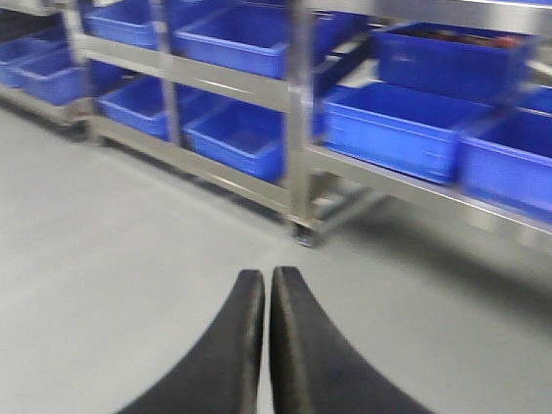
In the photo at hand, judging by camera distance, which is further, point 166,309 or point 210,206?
point 210,206

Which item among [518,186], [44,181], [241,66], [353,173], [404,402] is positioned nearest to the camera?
[404,402]

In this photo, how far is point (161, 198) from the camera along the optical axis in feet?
6.614

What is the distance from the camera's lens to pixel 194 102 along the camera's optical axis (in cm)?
204.2

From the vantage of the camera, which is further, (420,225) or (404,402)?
(420,225)

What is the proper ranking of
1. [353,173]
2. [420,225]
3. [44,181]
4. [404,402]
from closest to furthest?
1. [404,402]
2. [353,173]
3. [420,225]
4. [44,181]

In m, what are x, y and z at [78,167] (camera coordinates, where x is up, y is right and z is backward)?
(0.186, -0.919, -2.258)

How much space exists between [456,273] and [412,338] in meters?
0.355

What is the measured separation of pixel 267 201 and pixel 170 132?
58.1 centimetres

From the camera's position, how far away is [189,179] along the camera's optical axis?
2.162m

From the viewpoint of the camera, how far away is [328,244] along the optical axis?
1.744 meters

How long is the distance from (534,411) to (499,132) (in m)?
0.705

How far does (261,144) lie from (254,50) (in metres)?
0.524

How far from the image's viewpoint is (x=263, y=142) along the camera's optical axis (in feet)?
6.539

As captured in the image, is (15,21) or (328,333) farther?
(15,21)

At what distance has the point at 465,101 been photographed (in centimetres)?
149.1

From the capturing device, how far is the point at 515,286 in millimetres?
1568

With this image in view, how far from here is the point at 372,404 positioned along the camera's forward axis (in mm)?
67

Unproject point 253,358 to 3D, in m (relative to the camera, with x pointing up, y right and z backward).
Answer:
(-0.024, -0.004, -0.080)

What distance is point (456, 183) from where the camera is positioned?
4.347 ft

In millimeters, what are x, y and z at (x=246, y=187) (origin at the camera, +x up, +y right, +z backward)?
(73, -111, -1833)

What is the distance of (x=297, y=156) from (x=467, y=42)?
0.635 meters

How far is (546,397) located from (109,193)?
5.490 ft
